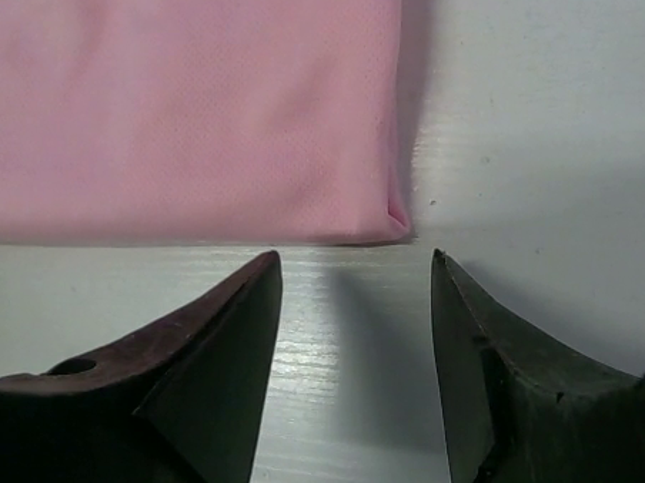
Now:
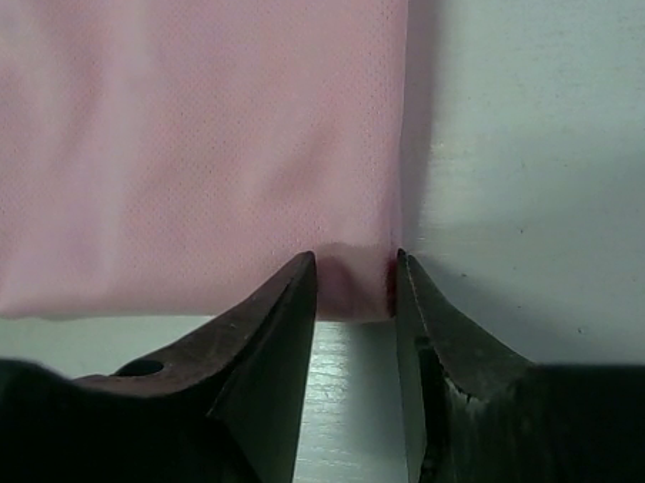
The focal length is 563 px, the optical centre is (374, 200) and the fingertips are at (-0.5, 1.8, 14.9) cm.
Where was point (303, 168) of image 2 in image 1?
[303, 98]
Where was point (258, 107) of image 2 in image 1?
[258, 44]
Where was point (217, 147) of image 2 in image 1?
[222, 80]
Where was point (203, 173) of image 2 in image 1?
[208, 104]
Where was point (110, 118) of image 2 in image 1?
[116, 55]
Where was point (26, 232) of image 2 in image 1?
[31, 163]
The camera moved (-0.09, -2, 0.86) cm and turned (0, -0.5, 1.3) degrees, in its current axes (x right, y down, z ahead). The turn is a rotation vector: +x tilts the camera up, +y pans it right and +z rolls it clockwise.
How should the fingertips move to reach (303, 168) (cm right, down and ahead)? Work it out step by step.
Match in image 1: (303, 98)
Lens distortion: small
Corrected for the turn = (303, 98) rotated by (0, 0.5, -1.3) degrees = (306, 100)
Disparity in y = 100 - 168 = -68 px
Pixels from centre = 100 - 200 = -100 px
Depth = (focal length * move down - pixels from centre * move ahead) / disparity = (563 * (-2) - (-100) * 0.86) / (-68) = (-1126 - (-86)) / (-68) = -1040 / (-68) = 15.3 cm
Right of the camera = (x - centre x) * depth / focal length = (303 - 374) * 15.3 / 563 = -1.9 cm
Down from the camera = (y - centre y) * depth / focal length = (168 - 200) * 15.3 / 563 = -0.9 cm
Offset = (right, down, depth) - fingertips = (-1.9, -0.9, 15.3) - (-0.5, 1.8, 14.9) = (-1.4, -2.7, 0.4) cm
Would the fingertips close on that exact spot? no
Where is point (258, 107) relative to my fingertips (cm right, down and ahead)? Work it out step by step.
Match in image 1: (258, 44)
Lens distortion: small
Corrected for the turn = (258, 44) rotated by (0, 0.5, -1.3) degrees = (260, 47)
Disparity in y = 47 - 107 = -60 px
Pixels from centre = 47 - 200 = -153 px
Depth = (focal length * move down - pixels from centre * move ahead) / disparity = (563 * (-2) - (-153) * 0.86) / (-60) = (-1126 - (-131.58)) / (-60) = -994.42 / (-60) = 16.6 cm
Right of the camera = (x - centre x) * depth / focal length = (258 - 374) * 16.6 / 563 = -3.4 cm
Down from the camera = (y - centre y) * depth / focal length = (107 - 200) * 16.6 / 563 = -2.7 cm
Offset = (right, down, depth) - fingertips = (-3.4, -2.7, 16.6) - (-0.5, 1.8, 14.9) = (-2.9, -4.5, 1.7) cm
Would the fingertips close on that exact spot? no
